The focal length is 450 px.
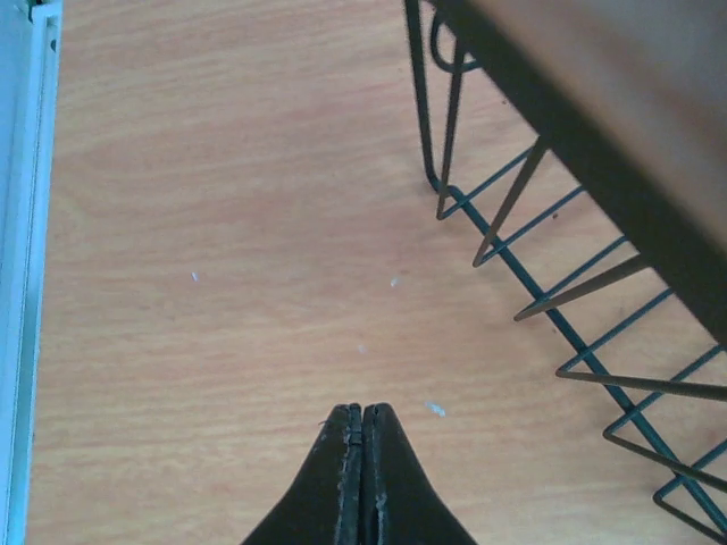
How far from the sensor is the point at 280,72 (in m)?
0.244

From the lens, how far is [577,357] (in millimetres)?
191

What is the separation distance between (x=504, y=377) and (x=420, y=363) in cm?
3.7

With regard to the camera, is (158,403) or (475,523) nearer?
(475,523)

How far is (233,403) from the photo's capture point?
0.684 feet

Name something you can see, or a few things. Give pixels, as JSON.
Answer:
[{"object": "rack", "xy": [453, 114]}]

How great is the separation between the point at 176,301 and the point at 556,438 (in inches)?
7.39

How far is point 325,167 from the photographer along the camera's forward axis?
228mm

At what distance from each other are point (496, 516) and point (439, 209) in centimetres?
13.4

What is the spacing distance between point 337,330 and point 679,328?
0.148 meters

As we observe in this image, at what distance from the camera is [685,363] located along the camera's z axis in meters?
0.185

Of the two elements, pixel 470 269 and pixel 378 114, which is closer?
pixel 470 269

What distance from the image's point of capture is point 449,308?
0.204 m

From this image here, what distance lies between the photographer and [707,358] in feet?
0.603

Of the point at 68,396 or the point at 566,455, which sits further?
the point at 68,396

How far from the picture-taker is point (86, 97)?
0.855 feet

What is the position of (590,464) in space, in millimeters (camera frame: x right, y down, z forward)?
(95, 81, 182)

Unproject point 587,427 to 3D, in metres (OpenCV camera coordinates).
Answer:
(0.096, 0.067, 0.185)
